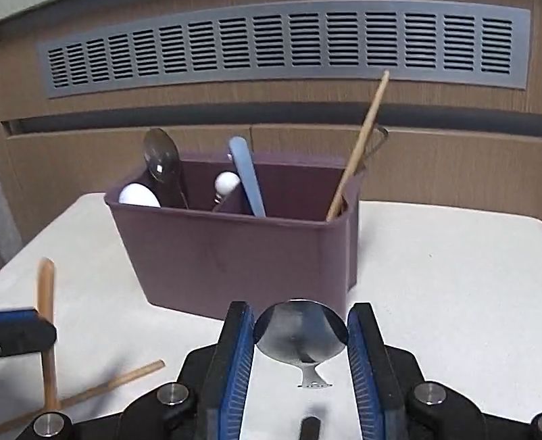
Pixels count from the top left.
> I'd like to know how much farther the maroon box located at column 236, row 250 is than the dark metal spoon located at column 301, row 338 from where the camera is. In cm, please. Tell me briefly.
The maroon box located at column 236, row 250 is 16.1 cm farther back.
> Of the tabletop located at column 472, row 277 and the surface at column 30, row 411, which has the smaller depth? Tell me briefly.
The closer one is the surface at column 30, row 411.
> Tell me by how much the surface at column 325, row 134 is farther from the camera than the surface at column 284, row 420. In cm, please. Tell me briefly.
By about 18.5 cm.
